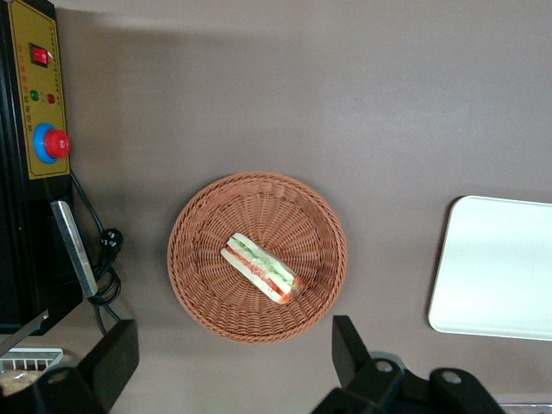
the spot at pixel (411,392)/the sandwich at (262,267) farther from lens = sandwich at (262,267)
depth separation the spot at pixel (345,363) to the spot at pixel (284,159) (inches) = 17.6
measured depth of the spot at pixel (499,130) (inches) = 22.6
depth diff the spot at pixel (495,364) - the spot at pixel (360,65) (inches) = 4.6
